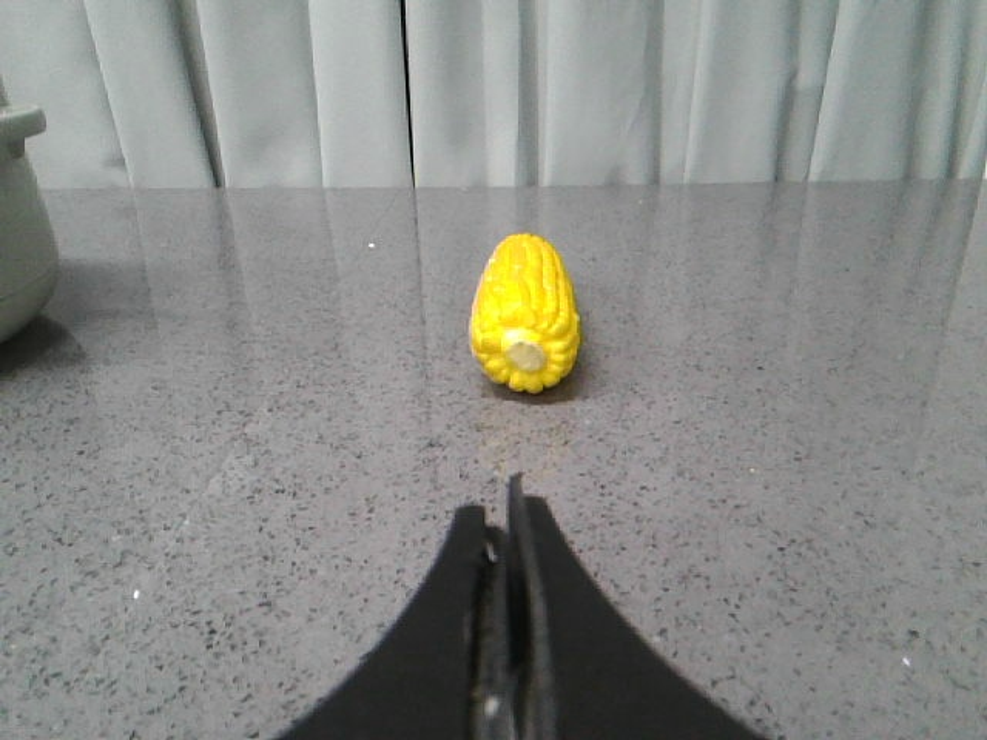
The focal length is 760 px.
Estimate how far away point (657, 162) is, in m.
0.746
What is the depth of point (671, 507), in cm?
27.4
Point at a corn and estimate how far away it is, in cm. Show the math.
Pixel: (525, 312)
Opposite edges: (471, 313), (579, 313)
Size in pixels = 579 − 471 = 108 px
Actual size ≈ 5.0 cm
Distance = focal length × actual size / size in pixels = 760 × 5.0 / 108 = 35.2 cm
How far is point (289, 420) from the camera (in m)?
0.337
